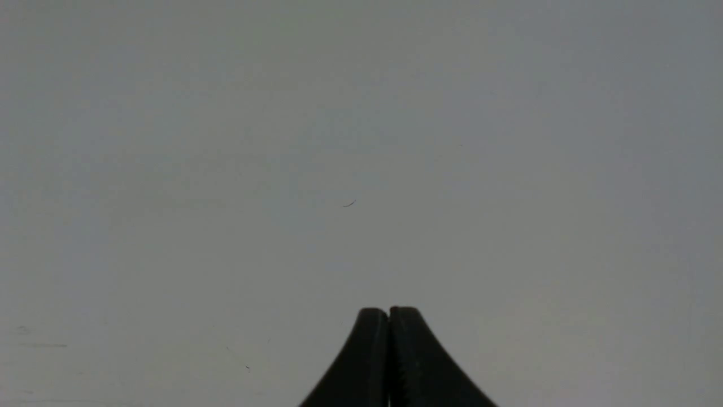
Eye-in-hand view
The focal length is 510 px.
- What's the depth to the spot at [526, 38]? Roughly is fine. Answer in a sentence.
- The depth is 0.63 metres.
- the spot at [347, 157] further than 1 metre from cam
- no
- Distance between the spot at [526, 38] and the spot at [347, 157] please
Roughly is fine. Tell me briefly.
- About 0.27 metres, straight-line.
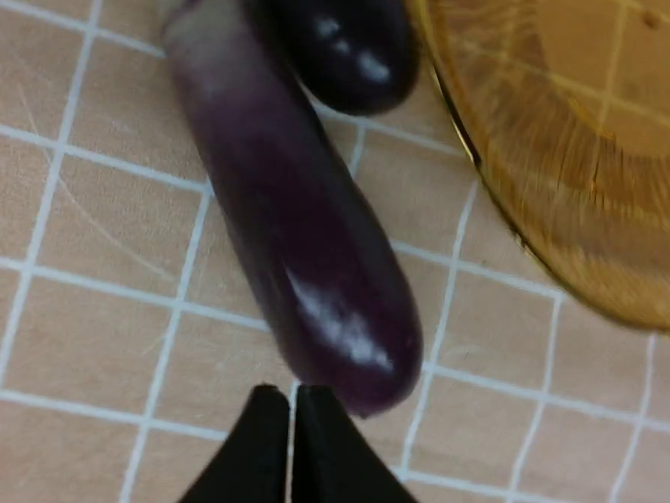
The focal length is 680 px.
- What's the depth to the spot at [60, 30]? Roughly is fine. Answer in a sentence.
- The depth is 0.23 metres.
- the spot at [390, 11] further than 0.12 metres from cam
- yes
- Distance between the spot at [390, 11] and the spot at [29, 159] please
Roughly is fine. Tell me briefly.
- About 0.13 metres, straight-line.
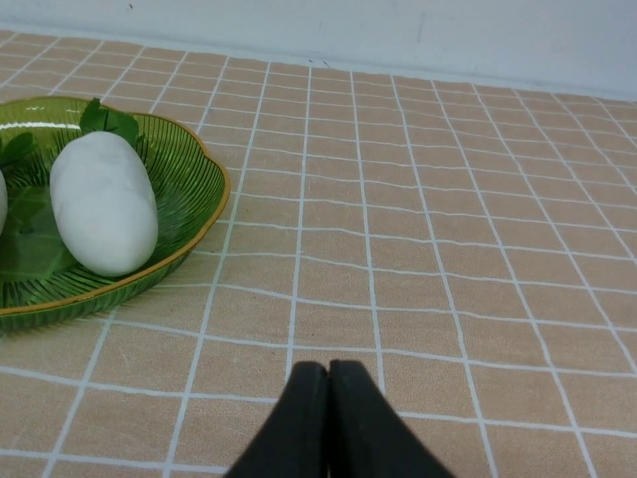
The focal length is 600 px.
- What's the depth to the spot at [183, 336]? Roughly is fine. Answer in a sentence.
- The depth is 0.33 metres.
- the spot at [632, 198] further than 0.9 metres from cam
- no
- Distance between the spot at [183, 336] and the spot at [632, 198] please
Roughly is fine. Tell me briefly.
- About 0.40 metres, straight-line.
